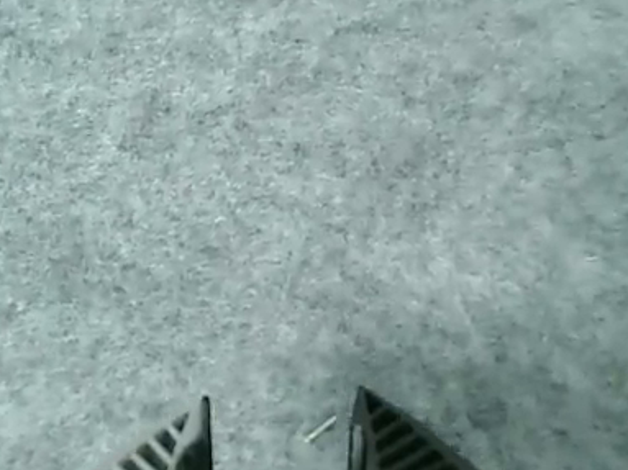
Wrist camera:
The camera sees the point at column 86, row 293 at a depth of 151 millimeters.
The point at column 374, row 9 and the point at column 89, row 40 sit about 62 millimeters from each other.
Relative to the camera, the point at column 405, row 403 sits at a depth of 143 millimeters.
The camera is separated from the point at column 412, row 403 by 142 millimeters.
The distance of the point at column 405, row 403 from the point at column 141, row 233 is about 64 millimeters.
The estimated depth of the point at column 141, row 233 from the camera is 154 millimeters.
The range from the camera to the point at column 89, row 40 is 165 millimeters.
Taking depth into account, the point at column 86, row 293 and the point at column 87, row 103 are 42 millimeters apart.
